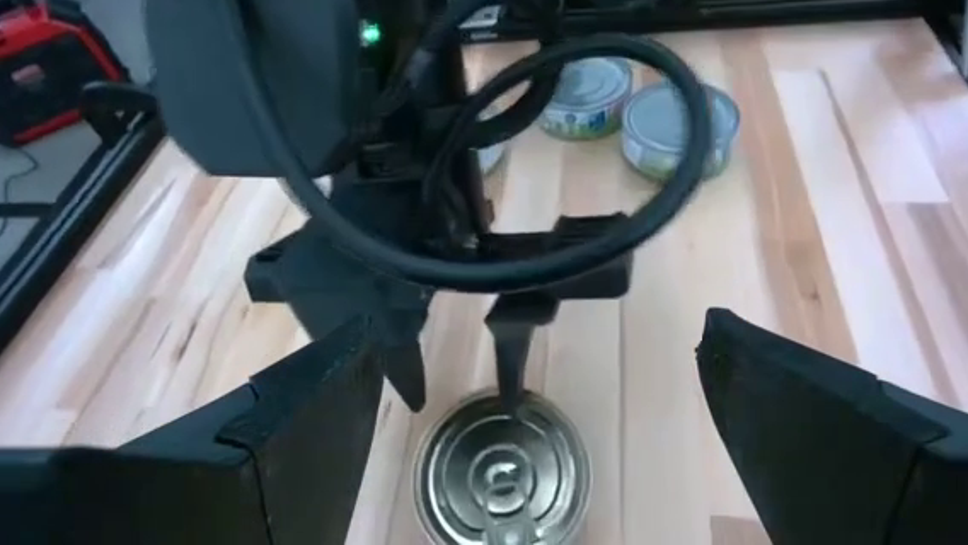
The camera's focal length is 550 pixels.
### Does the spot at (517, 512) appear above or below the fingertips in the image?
below

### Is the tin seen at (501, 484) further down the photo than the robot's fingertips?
yes

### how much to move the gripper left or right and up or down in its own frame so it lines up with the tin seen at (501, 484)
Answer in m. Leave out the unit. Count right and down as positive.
-0.004, 0.142

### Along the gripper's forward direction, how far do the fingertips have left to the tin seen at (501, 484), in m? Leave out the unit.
0.111

